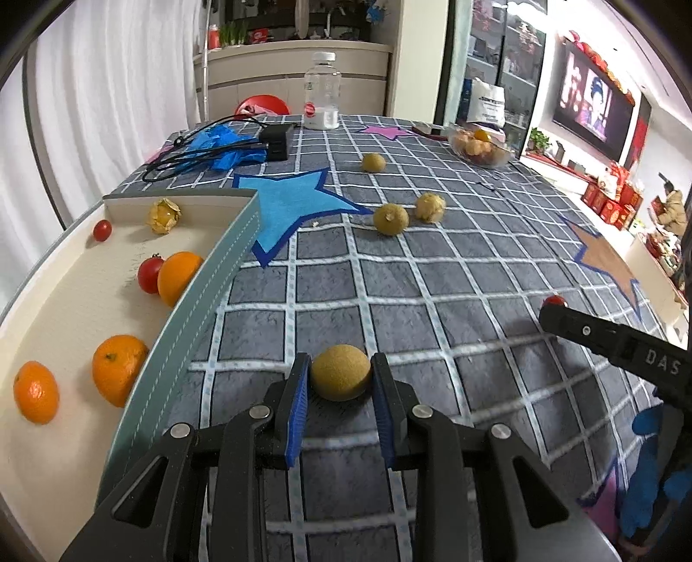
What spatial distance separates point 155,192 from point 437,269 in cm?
25.5

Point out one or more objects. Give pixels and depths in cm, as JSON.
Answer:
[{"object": "longan", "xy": [341, 377], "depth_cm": 10.5}]

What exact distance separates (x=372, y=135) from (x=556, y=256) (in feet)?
1.19

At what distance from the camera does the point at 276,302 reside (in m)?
0.16

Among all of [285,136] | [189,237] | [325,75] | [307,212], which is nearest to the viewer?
[189,237]

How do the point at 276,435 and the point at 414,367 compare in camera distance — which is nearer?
the point at 276,435

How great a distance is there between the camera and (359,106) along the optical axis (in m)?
1.28

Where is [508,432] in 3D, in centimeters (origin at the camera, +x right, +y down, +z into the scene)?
(5.2, 4.2, 6.2)

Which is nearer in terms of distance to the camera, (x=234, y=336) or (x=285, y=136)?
(x=234, y=336)

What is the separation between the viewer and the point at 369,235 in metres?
0.20

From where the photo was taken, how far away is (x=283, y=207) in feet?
0.74

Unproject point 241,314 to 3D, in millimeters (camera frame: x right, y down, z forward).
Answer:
(-57, 11, 148)

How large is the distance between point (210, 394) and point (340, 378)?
67mm

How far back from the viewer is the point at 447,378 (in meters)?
0.13

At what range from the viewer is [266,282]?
16.7 centimetres

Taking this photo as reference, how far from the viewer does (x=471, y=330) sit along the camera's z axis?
0.484 ft

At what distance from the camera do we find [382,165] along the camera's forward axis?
28.5 cm

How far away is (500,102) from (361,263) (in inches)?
74.56
